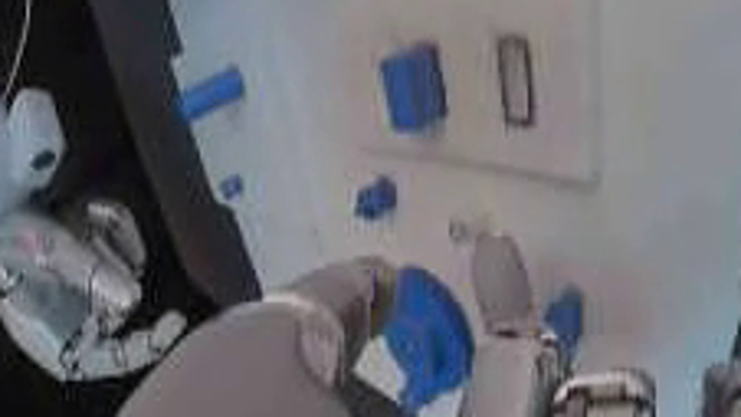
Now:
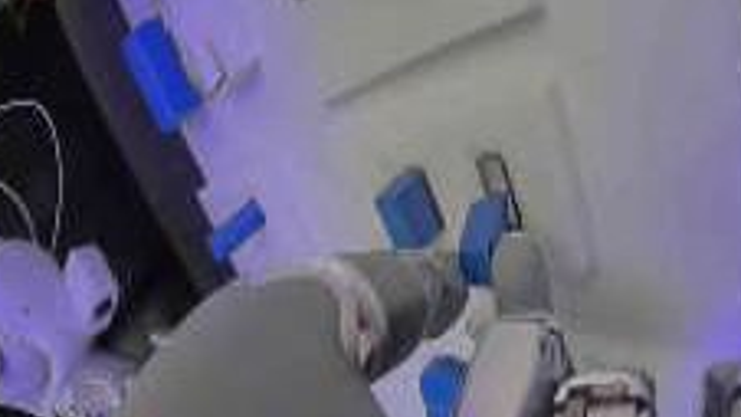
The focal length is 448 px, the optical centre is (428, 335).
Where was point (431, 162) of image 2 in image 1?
[447, 40]
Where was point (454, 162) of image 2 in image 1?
[472, 42]
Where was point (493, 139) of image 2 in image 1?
[520, 22]
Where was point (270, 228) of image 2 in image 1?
[247, 101]
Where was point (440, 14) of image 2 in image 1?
out of view
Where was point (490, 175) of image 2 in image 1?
[508, 60]
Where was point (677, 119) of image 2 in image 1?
[710, 47]
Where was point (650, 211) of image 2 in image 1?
[667, 134]
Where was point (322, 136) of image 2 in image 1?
[328, 0]
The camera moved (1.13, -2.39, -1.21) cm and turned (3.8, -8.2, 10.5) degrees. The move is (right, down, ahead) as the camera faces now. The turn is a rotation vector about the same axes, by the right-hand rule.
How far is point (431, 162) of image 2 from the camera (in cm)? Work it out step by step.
Same point in image 1: (447, 40)
Lens distortion: too large to triangulate
Depth ≈ 15.8 cm
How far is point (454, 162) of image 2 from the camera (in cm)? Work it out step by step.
Same point in image 1: (472, 42)
Lens distortion: too large to triangulate
Depth ≈ 15.0 cm
